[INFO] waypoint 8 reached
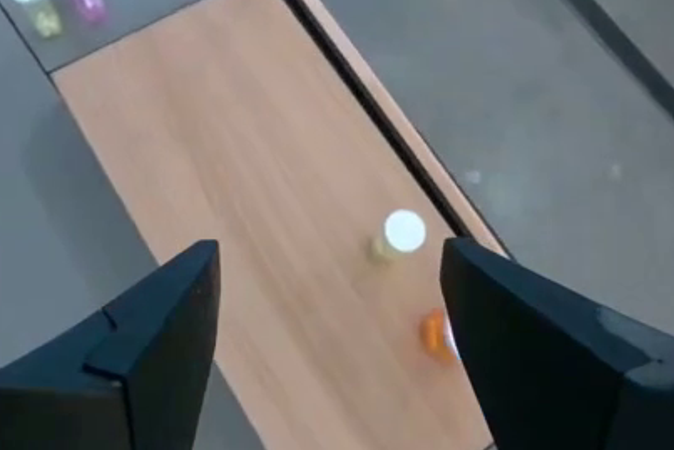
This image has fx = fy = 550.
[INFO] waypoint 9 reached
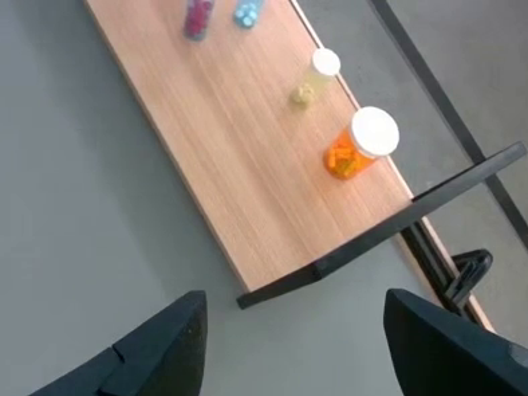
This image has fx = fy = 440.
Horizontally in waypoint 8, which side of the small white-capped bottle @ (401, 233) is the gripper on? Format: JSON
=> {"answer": "left"}
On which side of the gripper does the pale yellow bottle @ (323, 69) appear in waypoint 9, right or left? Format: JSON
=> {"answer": "right"}
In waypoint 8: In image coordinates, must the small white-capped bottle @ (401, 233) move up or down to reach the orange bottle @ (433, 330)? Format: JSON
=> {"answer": "down"}
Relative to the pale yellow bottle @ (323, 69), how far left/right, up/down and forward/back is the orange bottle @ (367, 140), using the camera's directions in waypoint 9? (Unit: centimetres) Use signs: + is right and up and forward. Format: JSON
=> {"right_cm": 3.5, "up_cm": -6.4, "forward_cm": -1.2}
